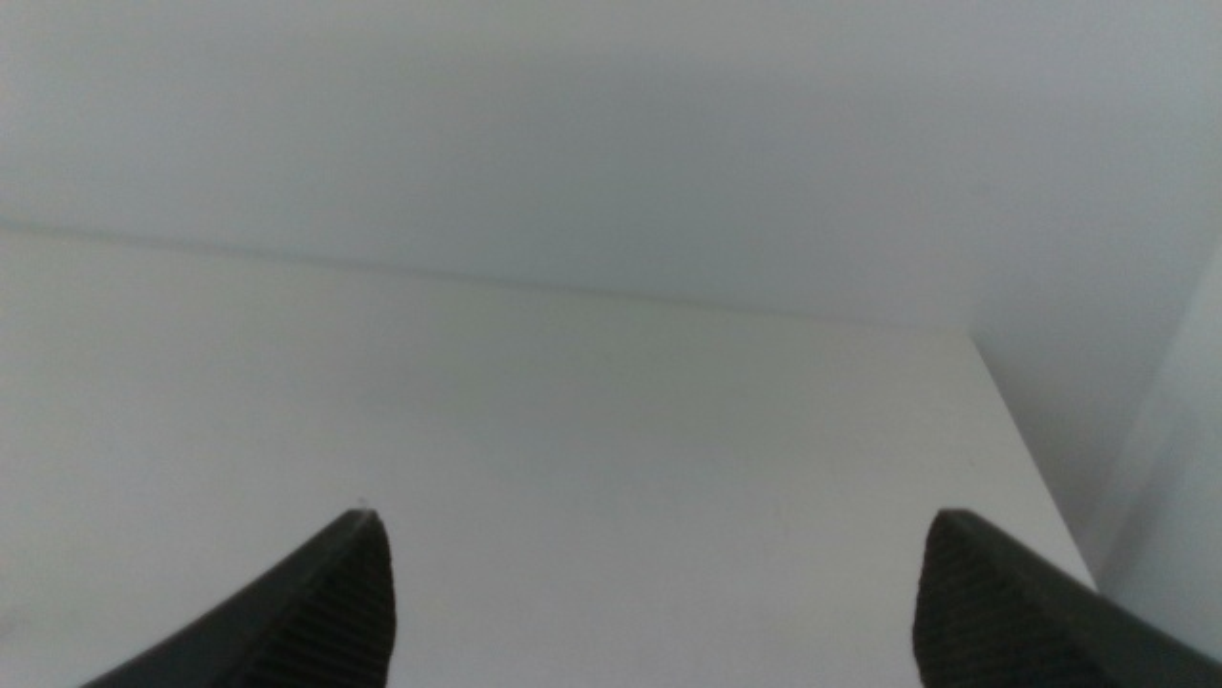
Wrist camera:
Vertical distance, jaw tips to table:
20 cm
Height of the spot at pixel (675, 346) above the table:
0 cm
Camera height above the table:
28 cm
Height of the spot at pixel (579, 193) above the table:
7 cm
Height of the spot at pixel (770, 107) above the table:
15 cm
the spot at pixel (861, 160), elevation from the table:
12 cm
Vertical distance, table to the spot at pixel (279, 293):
0 cm
